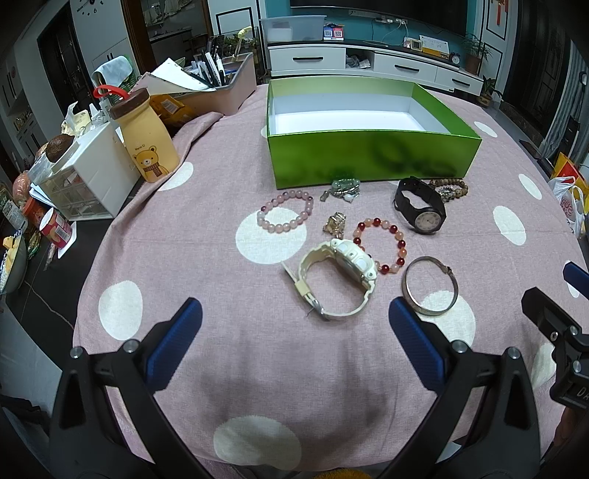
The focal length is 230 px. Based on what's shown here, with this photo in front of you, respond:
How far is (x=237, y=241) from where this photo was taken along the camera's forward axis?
225 mm

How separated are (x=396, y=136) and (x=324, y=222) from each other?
122 mm

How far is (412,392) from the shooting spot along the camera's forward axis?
0.13 m

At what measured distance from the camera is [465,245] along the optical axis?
20.1 centimetres

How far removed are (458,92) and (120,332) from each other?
269.5cm

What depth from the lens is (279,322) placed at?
0.579ft

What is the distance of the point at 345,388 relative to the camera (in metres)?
0.14

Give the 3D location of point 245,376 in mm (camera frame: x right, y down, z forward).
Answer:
(-38, 112, 150)

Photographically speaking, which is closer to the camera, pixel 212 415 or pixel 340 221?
pixel 212 415

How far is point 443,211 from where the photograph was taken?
7.91 inches

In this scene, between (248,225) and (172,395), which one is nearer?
(172,395)

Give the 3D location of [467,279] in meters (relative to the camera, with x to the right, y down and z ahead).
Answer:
(0.178, 0.047, 0.179)

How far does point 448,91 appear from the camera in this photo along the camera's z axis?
141.9 cm

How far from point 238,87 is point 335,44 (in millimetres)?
1505

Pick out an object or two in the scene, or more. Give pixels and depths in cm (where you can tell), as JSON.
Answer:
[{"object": "round table", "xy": [183, 258], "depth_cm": 21.7}, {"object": "cream plastic watch", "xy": [337, 279], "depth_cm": 19.5}, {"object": "open green cardboard box", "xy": [372, 162], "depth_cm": 23.5}, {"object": "light pink bead bracelet", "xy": [285, 216]}, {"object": "brown wooden bead bracelet", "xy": [448, 188]}, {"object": "black wristwatch", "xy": [420, 206]}]

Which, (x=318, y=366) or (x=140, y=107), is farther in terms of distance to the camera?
(x=140, y=107)

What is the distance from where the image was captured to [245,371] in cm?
15.3

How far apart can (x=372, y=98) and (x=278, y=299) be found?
15.07 inches
